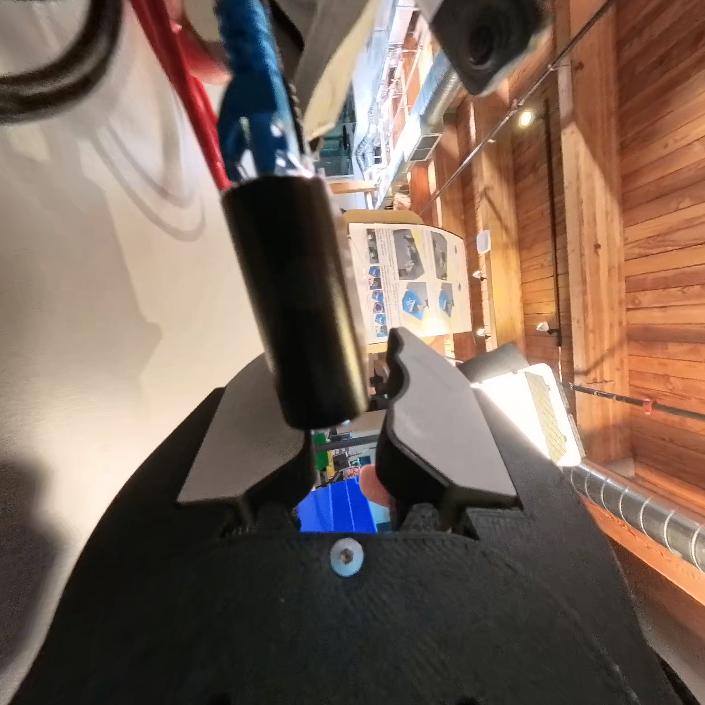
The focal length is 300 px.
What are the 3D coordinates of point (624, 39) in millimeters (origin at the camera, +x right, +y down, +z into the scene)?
(2018, -2326, 2198)

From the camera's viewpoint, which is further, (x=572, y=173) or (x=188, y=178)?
(x=572, y=173)

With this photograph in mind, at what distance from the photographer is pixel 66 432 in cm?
7.9

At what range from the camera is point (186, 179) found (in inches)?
7.32

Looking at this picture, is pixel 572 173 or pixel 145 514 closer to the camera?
pixel 145 514

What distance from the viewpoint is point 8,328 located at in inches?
2.69

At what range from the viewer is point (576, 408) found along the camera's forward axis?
2.56 meters

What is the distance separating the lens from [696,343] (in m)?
2.01

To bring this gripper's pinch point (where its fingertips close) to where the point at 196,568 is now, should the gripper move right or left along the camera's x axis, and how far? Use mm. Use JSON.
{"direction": "left", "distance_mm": 25}

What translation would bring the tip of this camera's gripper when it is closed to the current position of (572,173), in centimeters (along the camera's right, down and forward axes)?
(175.5, -142.0, 221.7)

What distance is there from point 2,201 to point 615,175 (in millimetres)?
3417

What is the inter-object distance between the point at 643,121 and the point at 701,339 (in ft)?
5.27

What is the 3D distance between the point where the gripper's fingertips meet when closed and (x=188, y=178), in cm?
15.2

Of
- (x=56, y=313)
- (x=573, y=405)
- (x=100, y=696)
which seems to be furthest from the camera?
(x=573, y=405)

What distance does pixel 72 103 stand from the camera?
0.10 meters

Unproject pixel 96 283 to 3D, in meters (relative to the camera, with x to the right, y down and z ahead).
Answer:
(-0.084, -0.023, 0.097)

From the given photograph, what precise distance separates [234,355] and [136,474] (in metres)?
0.18

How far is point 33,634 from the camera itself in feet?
0.21

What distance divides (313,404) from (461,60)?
219mm

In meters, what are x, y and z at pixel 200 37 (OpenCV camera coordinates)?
(-0.055, -0.113, 0.107)

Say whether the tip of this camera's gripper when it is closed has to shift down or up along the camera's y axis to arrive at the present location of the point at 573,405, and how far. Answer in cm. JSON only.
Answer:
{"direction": "down", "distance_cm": 55.8}

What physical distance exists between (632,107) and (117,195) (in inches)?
137.57

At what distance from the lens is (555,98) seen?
2824 millimetres

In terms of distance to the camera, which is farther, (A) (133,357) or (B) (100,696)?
(A) (133,357)

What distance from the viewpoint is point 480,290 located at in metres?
4.60

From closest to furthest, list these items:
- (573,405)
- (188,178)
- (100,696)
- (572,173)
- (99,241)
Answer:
(100,696), (99,241), (188,178), (572,173), (573,405)

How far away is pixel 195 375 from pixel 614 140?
3.45m
